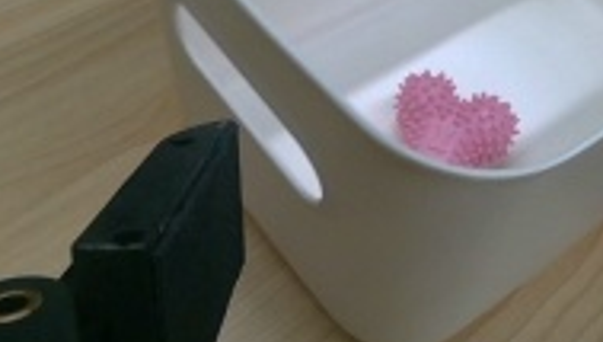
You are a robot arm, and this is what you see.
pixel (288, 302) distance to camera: 291 mm
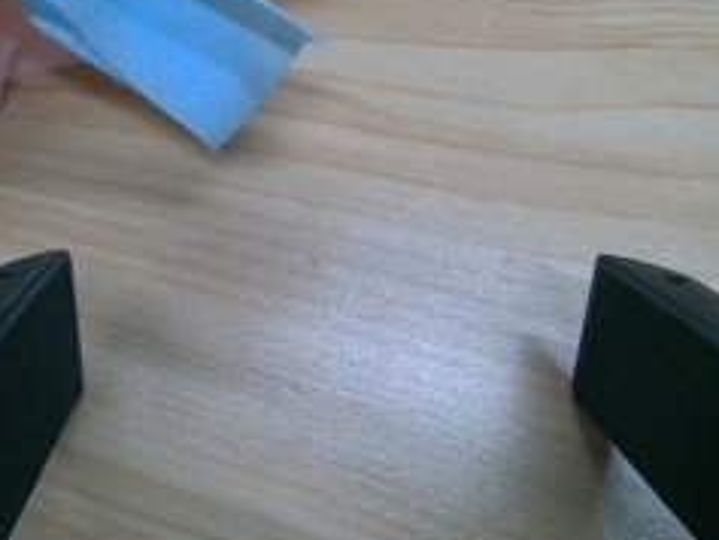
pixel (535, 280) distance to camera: 114 mm
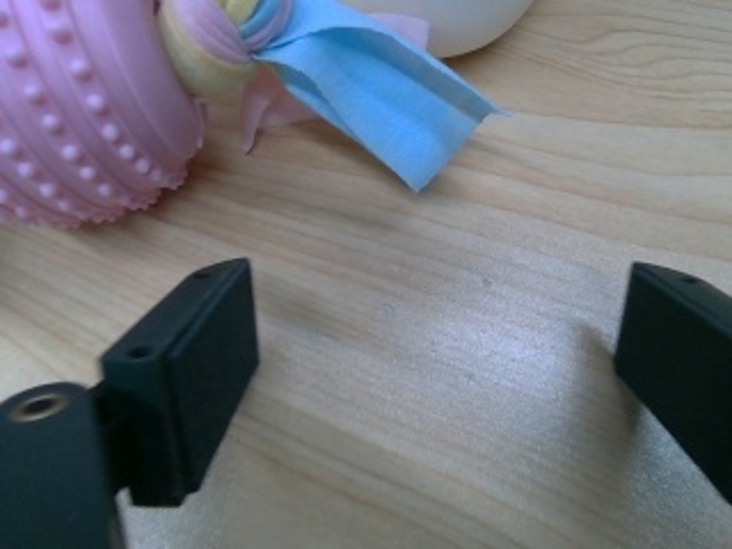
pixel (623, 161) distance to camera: 122 mm
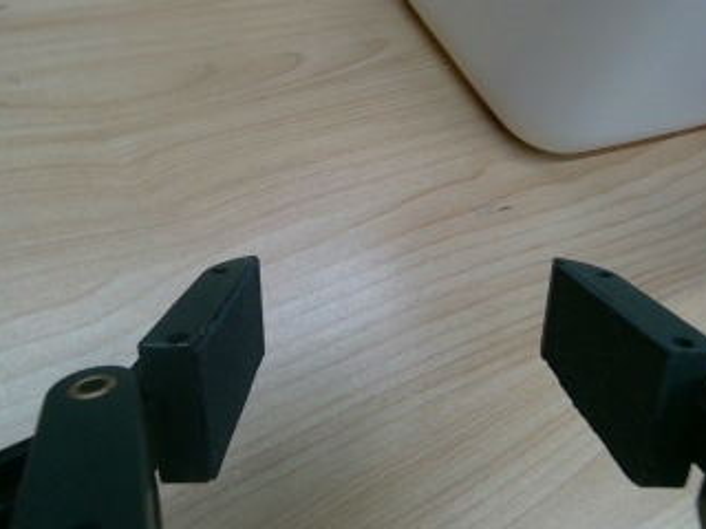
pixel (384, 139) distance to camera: 214 mm
